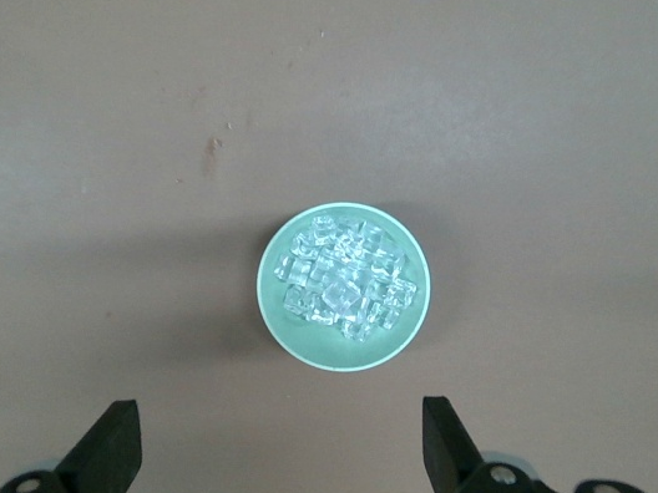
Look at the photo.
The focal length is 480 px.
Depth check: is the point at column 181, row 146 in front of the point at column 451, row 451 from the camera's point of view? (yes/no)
no
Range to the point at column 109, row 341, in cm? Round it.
Its depth is about 44 cm.
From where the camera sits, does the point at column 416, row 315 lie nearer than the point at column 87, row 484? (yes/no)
no
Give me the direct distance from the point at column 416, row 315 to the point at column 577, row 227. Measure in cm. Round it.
Somewhere around 16 cm.
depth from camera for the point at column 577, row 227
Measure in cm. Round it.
It's about 42 cm away.
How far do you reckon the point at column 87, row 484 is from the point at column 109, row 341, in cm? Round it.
Around 36 cm, point to point.
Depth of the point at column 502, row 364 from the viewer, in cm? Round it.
Somewhere near 44 cm.
